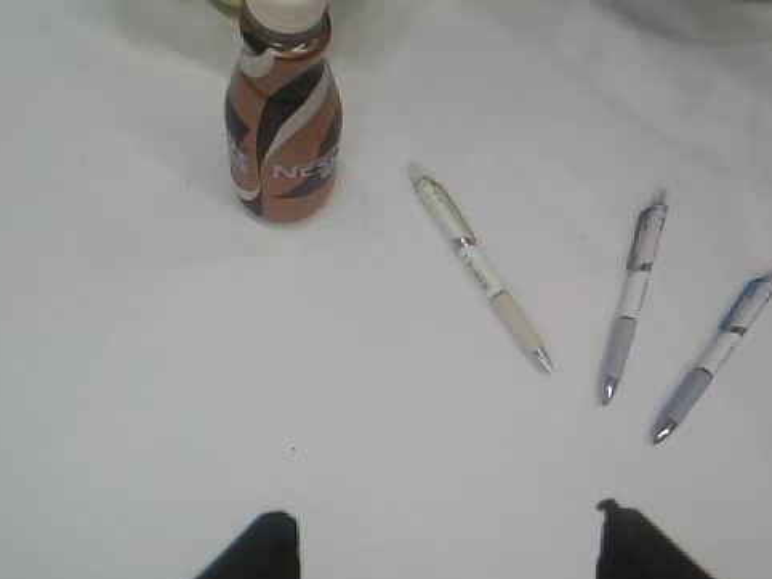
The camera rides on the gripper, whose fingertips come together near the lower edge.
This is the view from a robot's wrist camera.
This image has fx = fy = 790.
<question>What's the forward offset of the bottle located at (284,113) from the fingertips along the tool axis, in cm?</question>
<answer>Projected onto the approach axis, the distance from the fingertips to the bottle located at (284,113) comes to 27.2 cm.</answer>
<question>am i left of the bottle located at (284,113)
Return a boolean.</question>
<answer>false</answer>
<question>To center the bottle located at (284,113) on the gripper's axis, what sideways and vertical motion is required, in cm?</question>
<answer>To center the bottle located at (284,113) on the tool axis, the gripper moves 7.3 cm to the left and 4.8 cm up.</answer>
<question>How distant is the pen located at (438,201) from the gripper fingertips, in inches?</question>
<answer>The pen located at (438,201) lies roughly 14.5 in from the fingertips.</answer>
